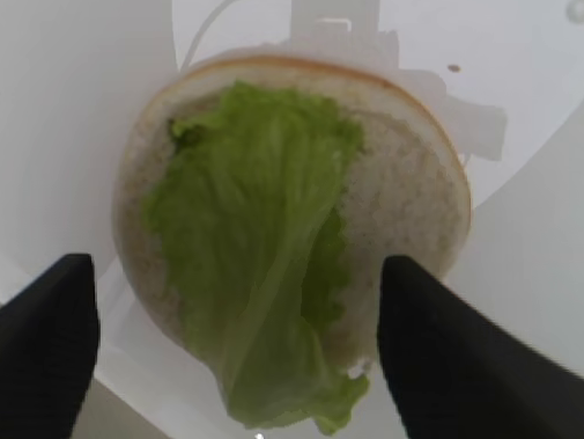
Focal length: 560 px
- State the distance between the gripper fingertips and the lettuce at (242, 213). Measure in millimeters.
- The fingertips are 18 millimeters from the lettuce at (242, 213).
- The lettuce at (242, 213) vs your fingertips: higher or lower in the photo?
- The lettuce at (242, 213) is higher in the photo.
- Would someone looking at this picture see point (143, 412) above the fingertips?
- No.
